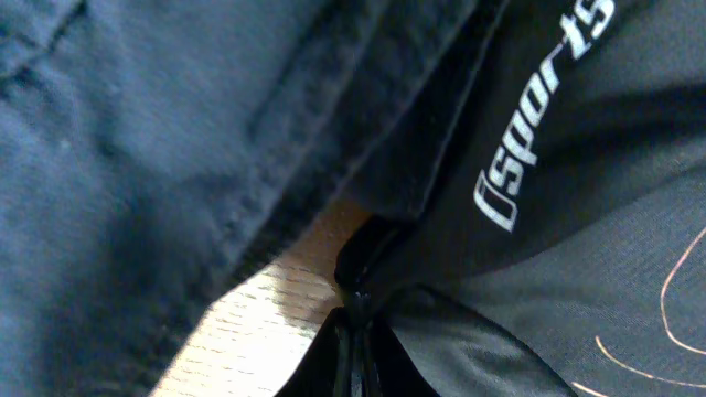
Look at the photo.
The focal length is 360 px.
Please tell me the depth of point column 555, row 121 as seen from the camera. In cm, please. Just the number. 8.9
Any idea how far point column 543, row 197 is from point column 592, row 303? In cm, please. Just the number. 3.7
How far away from the viewer does point column 592, row 303 sit? In cm, please. Just the number. 10.2
